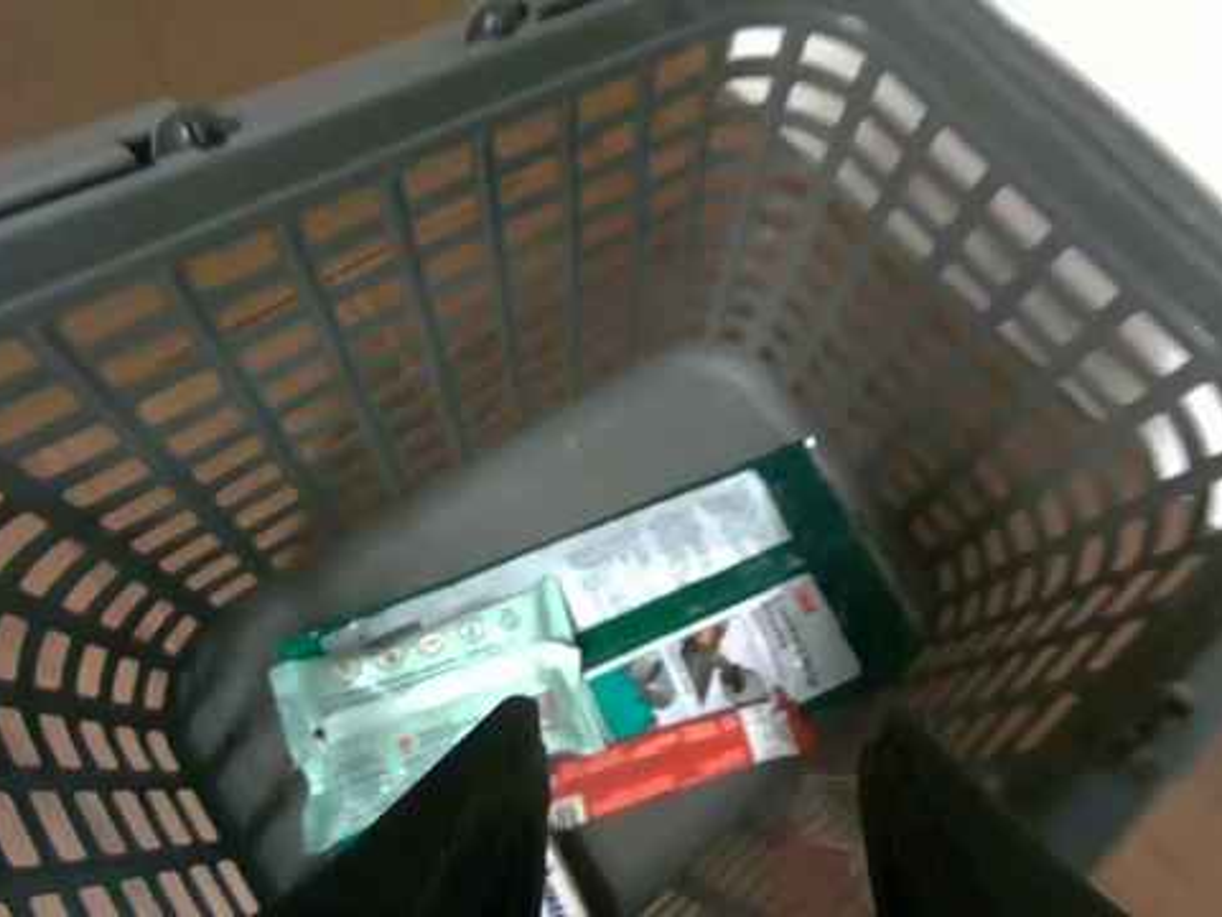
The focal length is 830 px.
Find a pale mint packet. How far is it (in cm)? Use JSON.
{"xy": [380, 709], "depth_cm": 36.4}
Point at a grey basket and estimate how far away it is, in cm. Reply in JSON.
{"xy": [584, 255], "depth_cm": 37.7}
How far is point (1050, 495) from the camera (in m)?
0.376
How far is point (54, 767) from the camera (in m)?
0.277
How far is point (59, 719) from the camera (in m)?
0.296
